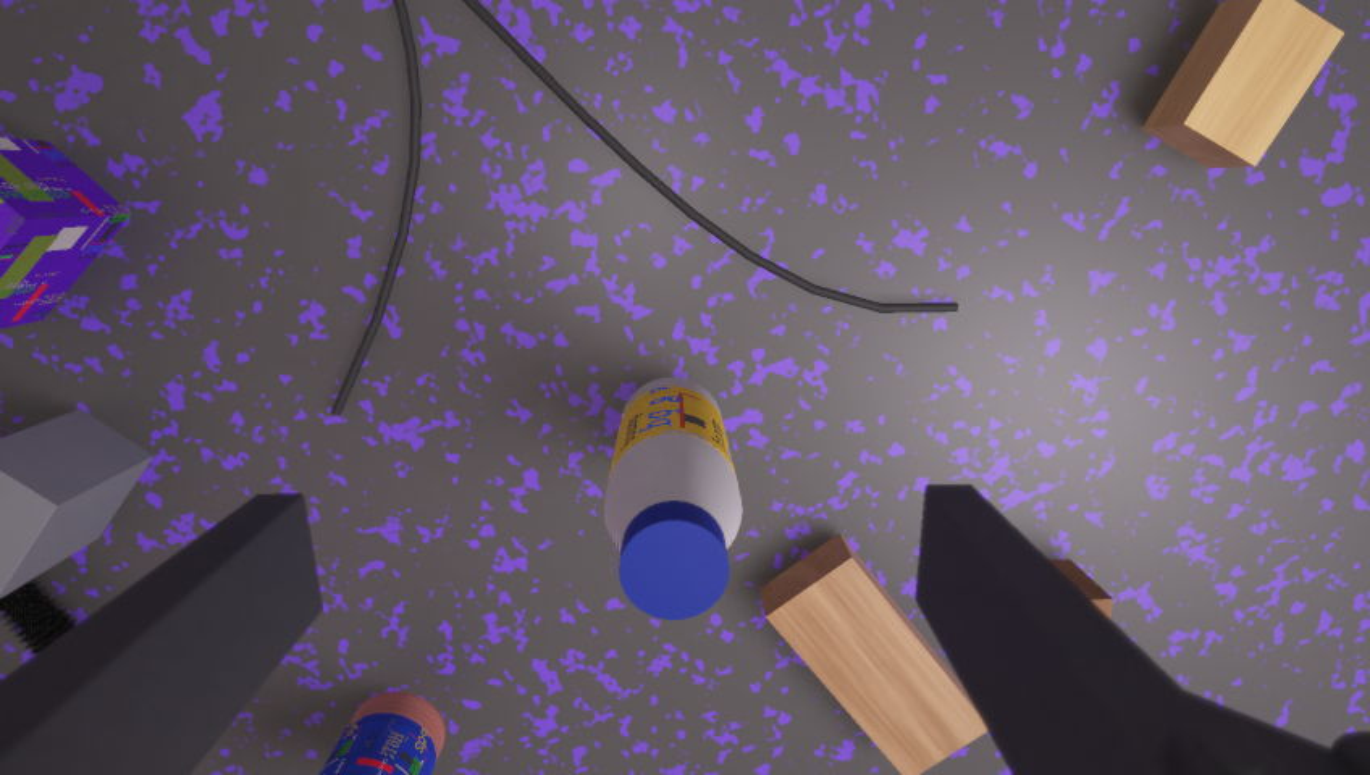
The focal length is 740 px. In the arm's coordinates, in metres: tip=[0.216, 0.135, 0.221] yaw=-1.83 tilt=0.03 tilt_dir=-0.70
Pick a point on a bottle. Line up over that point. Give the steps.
Bottle: pixel (672, 499)
Spot straight below the gripper: (648, 324)
Offset right in the picture ≈ 0.009 m
Offset up in the picture ≈ -0.031 m
Picture right, in the arm's axes = (cos(yaw), sin(yaw)) = (cos(-1.83), sin(-1.83)) = (-0.256, -0.967)
Picture up, in the arm's axes = (-sin(yaw), cos(yaw)) = (0.967, -0.256)
Move = offset right * picture right + offset up * picture up = 0.009 * (-0.256, -0.967) + (-0.031) * (0.967, -0.256) = (-0.032, -0.001) m
Target = tip + move = (0.216, 0.135) + (-0.032, -0.001) = (0.184, 0.134) m
Distance to move = sqrt((-0.032)^2 + (-0.001)^2) = 0.032 m
Lined up before the move (within 0.02 m)? 0.032 >= 0.02, so no
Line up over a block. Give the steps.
Block: pixel (871, 657)
Spot straight below the gripper: (648, 324)
Offset right in the picture ≈ 0.097 m
Offset up in the picture ≈ -0.146 m
Picture right, in the arm's axes = (cos(yaw), sin(yaw)) = (cos(-1.83), sin(-1.83)) = (-0.256, -0.967)
Picture up, in the arm's axes = (-sin(yaw), cos(yaw)) = (0.967, -0.256)
Move = offset right * picture right + offset up * picture up = 0.097 * (-0.256, -0.967) + (-0.146) * (0.967, -0.256) = (-0.166, -0.056) m
Target = tip + move = (0.216, 0.135) + (-0.166, -0.056) = (0.050, 0.079) m
Distance to move = sqrt((-0.166)^2 + (-0.056)^2) = 0.175 m
Lined up before the move (within 0.02 m)? 0.175 >= 0.02, so no
